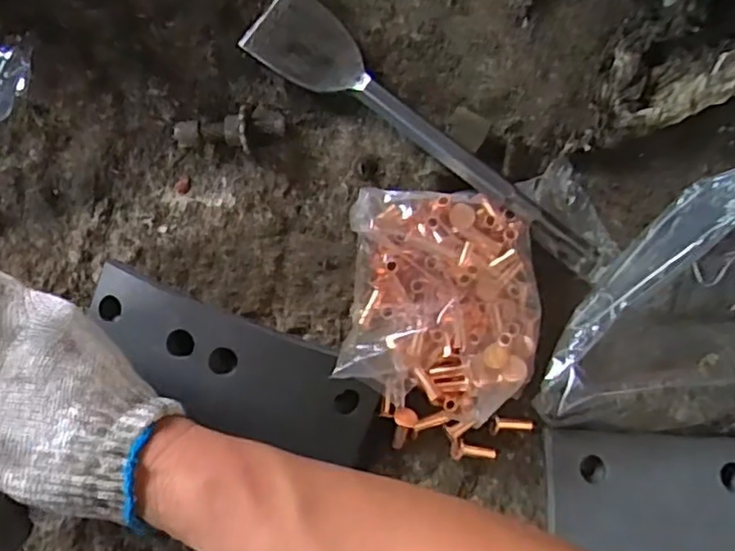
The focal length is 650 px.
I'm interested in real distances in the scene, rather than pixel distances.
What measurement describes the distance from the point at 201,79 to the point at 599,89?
0.794ft

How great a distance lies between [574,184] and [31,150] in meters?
0.34

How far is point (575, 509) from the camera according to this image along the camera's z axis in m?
0.41

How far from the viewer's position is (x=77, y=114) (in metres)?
0.38

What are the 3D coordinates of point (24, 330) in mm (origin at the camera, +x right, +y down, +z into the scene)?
(-149, 24, 267)

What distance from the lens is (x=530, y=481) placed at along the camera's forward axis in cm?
42.5

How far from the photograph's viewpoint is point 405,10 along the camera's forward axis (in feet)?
1.28

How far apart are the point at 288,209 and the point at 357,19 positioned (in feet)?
0.40

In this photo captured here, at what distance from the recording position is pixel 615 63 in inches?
15.65

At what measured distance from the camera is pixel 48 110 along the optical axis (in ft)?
1.24

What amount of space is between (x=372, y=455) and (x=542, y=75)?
0.25m

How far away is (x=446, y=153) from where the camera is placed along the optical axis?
0.38 m

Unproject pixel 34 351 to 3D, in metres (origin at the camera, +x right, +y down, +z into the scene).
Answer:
(-0.142, 0.033, 0.260)

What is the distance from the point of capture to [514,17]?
39.5 centimetres

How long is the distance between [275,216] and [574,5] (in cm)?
21.9

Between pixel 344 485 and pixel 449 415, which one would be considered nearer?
pixel 344 485

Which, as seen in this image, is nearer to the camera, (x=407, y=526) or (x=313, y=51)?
(x=407, y=526)

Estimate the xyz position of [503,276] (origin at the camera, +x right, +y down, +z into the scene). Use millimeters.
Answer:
(80, 0, 397)

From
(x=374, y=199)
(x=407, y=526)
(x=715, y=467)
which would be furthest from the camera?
(x=715, y=467)

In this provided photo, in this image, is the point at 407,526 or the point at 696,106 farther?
the point at 696,106

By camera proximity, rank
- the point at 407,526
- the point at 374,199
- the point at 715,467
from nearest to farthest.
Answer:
the point at 407,526
the point at 374,199
the point at 715,467

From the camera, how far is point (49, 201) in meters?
0.38

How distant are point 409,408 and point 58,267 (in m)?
0.24
